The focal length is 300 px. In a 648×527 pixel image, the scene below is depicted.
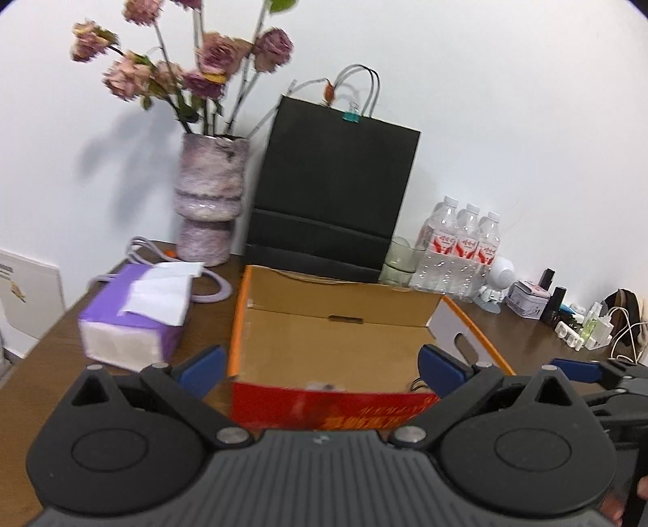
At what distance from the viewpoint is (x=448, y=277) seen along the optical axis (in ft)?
2.109

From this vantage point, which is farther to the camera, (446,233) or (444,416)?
(446,233)

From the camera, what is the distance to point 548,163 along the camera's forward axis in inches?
23.17

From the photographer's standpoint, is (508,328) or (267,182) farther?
(508,328)

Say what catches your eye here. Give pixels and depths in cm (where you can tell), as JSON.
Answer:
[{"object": "white charger", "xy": [600, 324]}, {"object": "purple tissue pack", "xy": [134, 316], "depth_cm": 25.6}]

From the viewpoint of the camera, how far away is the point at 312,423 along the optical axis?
255mm

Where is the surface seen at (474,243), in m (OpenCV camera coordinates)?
(0.337, -0.066, 0.610)

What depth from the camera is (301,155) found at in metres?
0.473

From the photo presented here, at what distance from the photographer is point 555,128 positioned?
1.796 feet

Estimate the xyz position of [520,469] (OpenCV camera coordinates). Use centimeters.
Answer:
(3.9, 3.9, 4.0)

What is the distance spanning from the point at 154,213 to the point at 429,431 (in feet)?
2.239

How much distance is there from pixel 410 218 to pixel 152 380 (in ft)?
2.069

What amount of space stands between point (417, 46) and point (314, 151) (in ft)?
1.128

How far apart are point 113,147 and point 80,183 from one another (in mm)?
135

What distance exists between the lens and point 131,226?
59.5 centimetres

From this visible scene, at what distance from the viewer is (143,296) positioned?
0.924 feet

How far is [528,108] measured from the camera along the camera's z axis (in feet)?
1.741

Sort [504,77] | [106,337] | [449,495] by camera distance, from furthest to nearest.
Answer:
[504,77]
[106,337]
[449,495]
